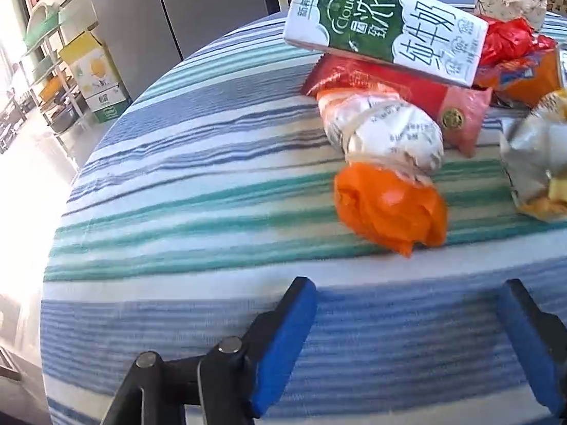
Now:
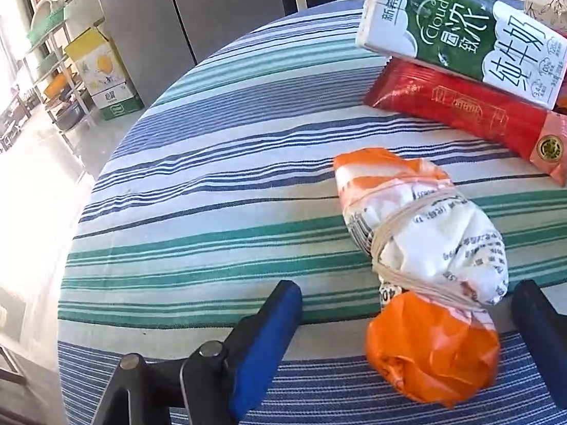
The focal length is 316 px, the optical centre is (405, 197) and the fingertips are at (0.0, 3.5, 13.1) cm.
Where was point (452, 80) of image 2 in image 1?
[367, 65]
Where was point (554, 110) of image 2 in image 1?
[469, 87]
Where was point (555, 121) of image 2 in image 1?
[456, 94]
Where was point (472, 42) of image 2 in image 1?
[381, 28]
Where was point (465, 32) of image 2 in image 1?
[372, 20]
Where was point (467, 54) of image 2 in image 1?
[376, 39]
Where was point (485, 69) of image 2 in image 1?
[395, 51]
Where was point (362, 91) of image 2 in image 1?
[301, 83]
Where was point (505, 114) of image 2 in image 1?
[408, 91]
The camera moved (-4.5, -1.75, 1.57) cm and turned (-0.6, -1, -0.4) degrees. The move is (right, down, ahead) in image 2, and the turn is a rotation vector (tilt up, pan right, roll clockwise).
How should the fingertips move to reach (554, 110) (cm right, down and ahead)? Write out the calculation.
Match in image 1: (469, 87)
Lens distortion: too large to triangulate
Depth by eye ≈ 18.5 cm
Right of the camera ≈ 9.8 cm
Down from the camera ≈ -5.7 cm
From the fingertips = (right, down, depth) − fingertips = (9.8, -5.7, 18.5) − (0.0, 3.5, 13.1) = (9.8, -9.2, 5.4) cm
Between the fingers? no
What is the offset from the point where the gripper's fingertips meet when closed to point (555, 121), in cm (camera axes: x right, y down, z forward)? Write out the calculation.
Match in image 1: (456, 94)
Lens distortion: too large to triangulate
Depth by eye ≈ 14.4 cm
Right of the camera ≈ 7.6 cm
Down from the camera ≈ -3.8 cm
From the fingertips = (right, down, depth) − fingertips = (7.6, -3.8, 14.4) − (0.0, 3.5, 13.1) = (7.6, -7.3, 1.3) cm
Between the fingers? no
